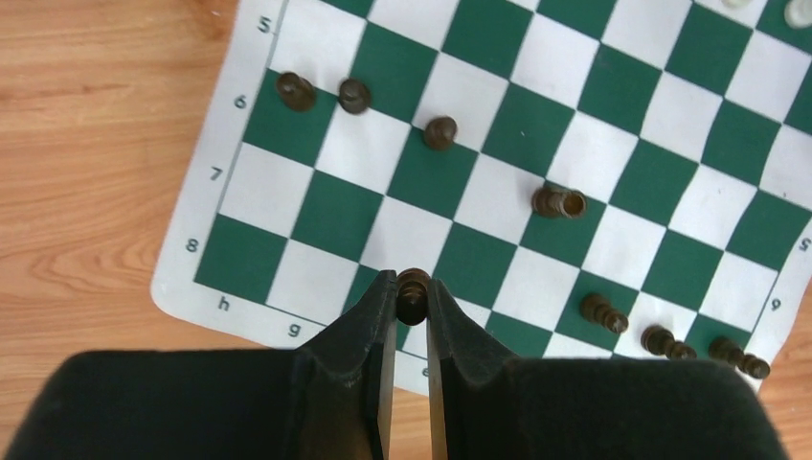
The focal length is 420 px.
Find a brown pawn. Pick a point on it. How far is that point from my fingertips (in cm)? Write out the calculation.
Where the fingertips would meet: at (411, 285), depth ≈ 14.9 cm
Brown pawn: at (598, 311), depth ≈ 21.0 cm
Forward = object depth − fingertip depth = 21.0 − 14.9 = 6.1 cm
Right of the fingertips ≈ 9.6 cm
Down from the fingertips ≈ 2.1 cm
Total distance = √(forward² + right² + down²) = √(6.1² + 9.6² + 2.1²) = 11.6 cm
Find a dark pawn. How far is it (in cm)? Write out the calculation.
Pixel: (440, 128)
Edge pixels: (424, 133), (456, 133)
Size in the image = 456 − 424 = 32 px
Actual size ≈ 1.5 cm
Depth = focal length × actual size ÷ size in the image = 420 × 1.5 ÷ 32 = 19.7 cm
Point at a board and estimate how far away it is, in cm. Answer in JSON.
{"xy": [633, 101], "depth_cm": 21.1}
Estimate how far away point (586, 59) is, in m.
0.207
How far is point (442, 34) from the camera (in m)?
0.200
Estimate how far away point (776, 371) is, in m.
0.238
